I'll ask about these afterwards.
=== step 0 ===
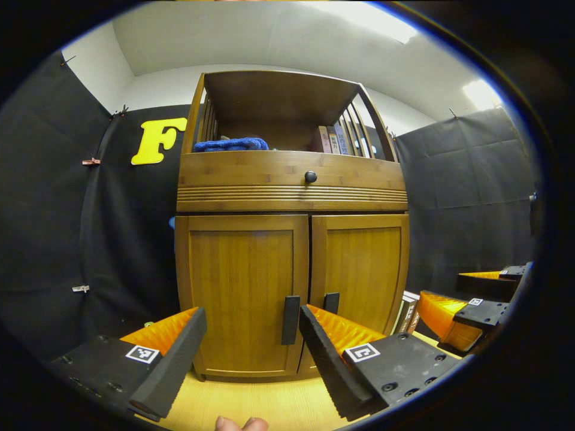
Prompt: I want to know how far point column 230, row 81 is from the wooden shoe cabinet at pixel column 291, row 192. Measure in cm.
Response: distance from point column 230, row 81 to the wooden shoe cabinet at pixel column 291, row 192 is roughly 56.1 cm

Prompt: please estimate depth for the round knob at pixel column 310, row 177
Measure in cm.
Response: As far as I can tell, the round knob at pixel column 310, row 177 is 41.3 cm from the camera.

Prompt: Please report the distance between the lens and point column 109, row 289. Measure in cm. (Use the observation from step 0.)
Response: The camera sees point column 109, row 289 at a depth of 55.9 cm.

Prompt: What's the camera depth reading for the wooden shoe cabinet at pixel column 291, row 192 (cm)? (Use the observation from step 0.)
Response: The wooden shoe cabinet at pixel column 291, row 192 sits 41.1 cm from the camera.

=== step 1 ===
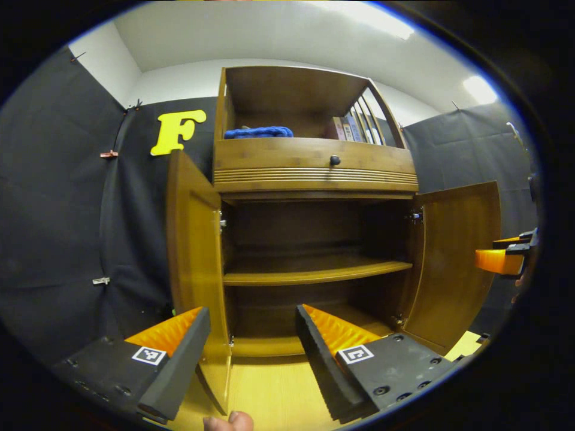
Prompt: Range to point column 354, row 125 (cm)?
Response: Looking through the camera, point column 354, row 125 is about 74.8 cm away.

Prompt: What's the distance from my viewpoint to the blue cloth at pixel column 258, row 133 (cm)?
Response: The distance from the camera to the blue cloth at pixel column 258, row 133 comes out to 49.3 cm.

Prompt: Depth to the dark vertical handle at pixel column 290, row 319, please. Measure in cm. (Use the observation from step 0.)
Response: The depth at the dark vertical handle at pixel column 290, row 319 is 35.7 cm.

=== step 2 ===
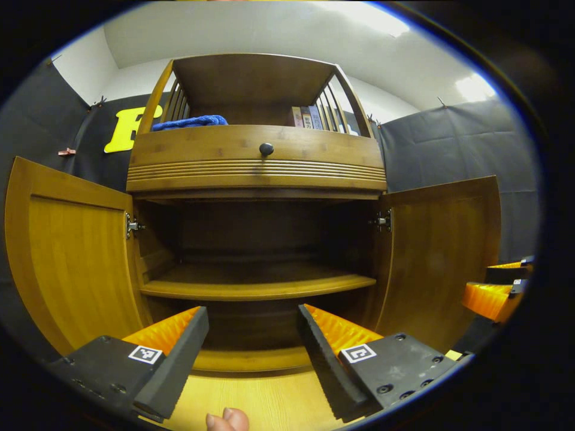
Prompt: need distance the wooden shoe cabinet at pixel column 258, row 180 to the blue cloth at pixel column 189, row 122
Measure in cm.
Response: From the wooden shoe cabinet at pixel column 258, row 180 to the blue cloth at pixel column 189, row 122 it is 25.6 cm.

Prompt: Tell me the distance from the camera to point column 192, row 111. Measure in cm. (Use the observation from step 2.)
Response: Measured from the camera, point column 192, row 111 is 70.1 cm away.

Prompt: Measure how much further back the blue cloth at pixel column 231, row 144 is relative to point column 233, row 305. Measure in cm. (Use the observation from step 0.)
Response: Along the optical axis, the blue cloth at pixel column 231, row 144 is offset behind point column 233, row 305 by 9.3 cm.

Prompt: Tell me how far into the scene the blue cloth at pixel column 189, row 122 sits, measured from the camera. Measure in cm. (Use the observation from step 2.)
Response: From where the picture was taken, the blue cloth at pixel column 189, row 122 is about 37.1 cm away.

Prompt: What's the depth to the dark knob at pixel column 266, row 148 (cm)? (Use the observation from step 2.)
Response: Measured from the camera, the dark knob at pixel column 266, row 148 is 34.2 cm away.

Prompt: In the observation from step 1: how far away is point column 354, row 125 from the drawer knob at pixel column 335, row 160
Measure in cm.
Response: From the drawer knob at pixel column 335, row 160 to point column 354, row 125 it is 47.8 cm.

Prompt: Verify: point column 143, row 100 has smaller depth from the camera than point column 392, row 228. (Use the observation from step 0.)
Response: Nope.

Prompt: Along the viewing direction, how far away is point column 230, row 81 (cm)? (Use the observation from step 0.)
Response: The camera is separated from point column 230, row 81 by 52.7 cm.

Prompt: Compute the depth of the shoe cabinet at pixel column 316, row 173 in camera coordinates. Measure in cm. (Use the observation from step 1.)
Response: Looking through the camera, the shoe cabinet at pixel column 316, row 173 is about 45.1 cm away.

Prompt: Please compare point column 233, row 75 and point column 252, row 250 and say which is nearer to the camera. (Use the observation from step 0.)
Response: Between point column 233, row 75 and point column 252, row 250, the one that comes first in depth is point column 252, row 250.

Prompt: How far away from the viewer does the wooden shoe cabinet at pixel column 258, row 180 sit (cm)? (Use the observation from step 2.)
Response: Looking through the camera, the wooden shoe cabinet at pixel column 258, row 180 is about 35.0 cm away.

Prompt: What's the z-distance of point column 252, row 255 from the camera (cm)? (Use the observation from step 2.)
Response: The depth of point column 252, row 255 is 71.3 cm.

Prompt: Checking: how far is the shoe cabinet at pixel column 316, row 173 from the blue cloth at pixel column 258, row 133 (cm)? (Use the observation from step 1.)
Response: Going straight from the shoe cabinet at pixel column 316, row 173 to the blue cloth at pixel column 258, row 133 covers 21.2 cm.

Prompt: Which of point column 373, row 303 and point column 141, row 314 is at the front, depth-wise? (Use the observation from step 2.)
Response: Looking at point column 373, row 303 and point column 141, row 314, what sits nearer the lens is point column 141, row 314.

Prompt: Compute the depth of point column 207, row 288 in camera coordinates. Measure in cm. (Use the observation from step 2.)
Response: The estimated depth of point column 207, row 288 from the camera is 36.9 cm.

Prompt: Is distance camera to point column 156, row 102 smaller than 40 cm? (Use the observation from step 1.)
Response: Nope.

